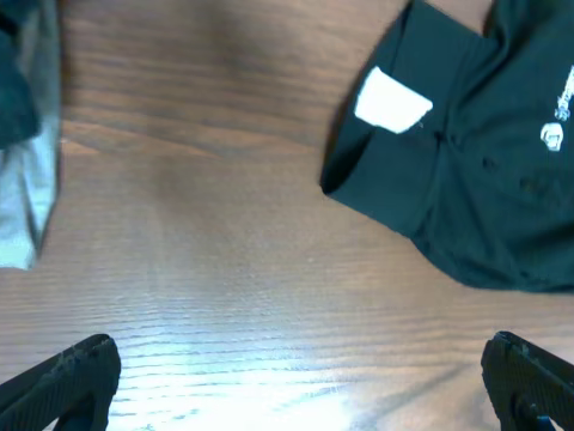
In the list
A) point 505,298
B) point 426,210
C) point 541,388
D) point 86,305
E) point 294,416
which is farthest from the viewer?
point 505,298

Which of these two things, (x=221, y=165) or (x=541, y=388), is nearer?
(x=541, y=388)

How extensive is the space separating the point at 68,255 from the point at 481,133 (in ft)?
1.128

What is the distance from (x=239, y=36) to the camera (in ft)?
0.991

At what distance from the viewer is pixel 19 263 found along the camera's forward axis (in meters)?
0.244

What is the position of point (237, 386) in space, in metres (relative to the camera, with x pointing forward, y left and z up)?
(0.286, 0.036, -0.125)

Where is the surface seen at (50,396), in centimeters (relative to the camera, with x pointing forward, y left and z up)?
(7.2, 4.3, -3.3)

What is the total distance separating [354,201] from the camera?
30.5cm

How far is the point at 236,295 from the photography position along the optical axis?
0.290m

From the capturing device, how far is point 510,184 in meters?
0.338

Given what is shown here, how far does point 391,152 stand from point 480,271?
0.129m

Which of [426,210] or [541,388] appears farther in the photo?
[426,210]

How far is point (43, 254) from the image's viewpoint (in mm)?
264

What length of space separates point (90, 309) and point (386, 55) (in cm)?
30.1

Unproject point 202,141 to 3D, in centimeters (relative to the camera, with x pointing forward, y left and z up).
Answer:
(29.1, 6.2, 5.5)

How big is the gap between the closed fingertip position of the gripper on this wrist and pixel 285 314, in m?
0.205

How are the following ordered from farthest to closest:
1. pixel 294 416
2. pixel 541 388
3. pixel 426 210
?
pixel 426 210, pixel 294 416, pixel 541 388

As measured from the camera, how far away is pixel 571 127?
0.353 meters

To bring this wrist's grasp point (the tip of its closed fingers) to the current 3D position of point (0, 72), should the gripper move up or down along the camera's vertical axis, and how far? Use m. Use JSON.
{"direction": "up", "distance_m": 0.104}

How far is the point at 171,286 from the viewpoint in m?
0.280

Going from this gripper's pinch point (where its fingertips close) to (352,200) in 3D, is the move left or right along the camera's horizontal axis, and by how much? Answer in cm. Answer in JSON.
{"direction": "right", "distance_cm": 4.9}

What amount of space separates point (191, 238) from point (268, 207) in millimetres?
61

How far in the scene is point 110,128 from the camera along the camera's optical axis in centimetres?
27.8

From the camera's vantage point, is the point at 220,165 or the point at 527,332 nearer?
the point at 220,165

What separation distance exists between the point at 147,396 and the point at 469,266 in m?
0.271

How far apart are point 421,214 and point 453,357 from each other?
0.416 ft

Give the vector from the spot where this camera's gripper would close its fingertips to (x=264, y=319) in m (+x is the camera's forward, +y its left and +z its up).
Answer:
(0.198, 0.019, -0.044)
